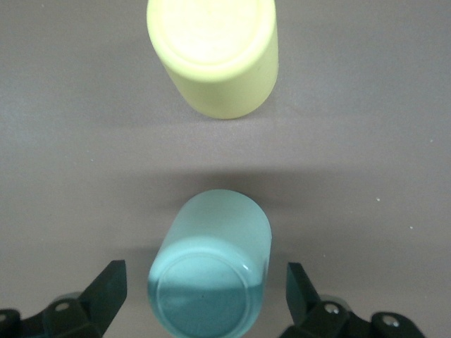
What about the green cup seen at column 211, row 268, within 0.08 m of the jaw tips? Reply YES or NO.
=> YES
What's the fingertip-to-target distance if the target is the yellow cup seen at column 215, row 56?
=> The gap is 11.8 cm.
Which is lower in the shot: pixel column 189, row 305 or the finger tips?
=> Pixel column 189, row 305 is lower in the shot.
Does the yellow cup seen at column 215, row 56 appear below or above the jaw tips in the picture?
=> In the picture, the yellow cup seen at column 215, row 56 is above the jaw tips.
